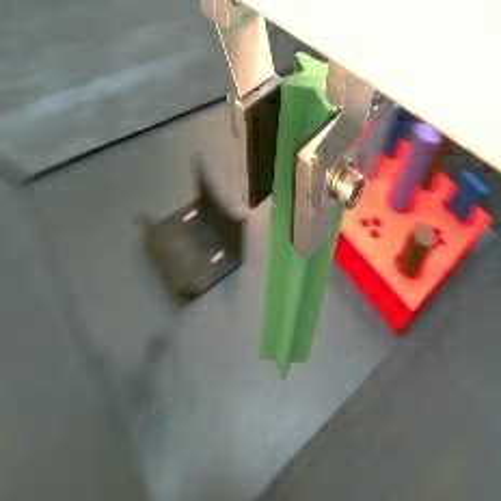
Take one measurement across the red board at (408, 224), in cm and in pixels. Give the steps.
True size ≈ 23.3 cm
Edges: (359, 284), (447, 177)
Apparent size = √((447 - 359)² + (284 - 177)²) = 139 px
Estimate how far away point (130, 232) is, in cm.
51.1
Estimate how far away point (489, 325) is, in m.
0.41
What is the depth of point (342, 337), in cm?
47.0
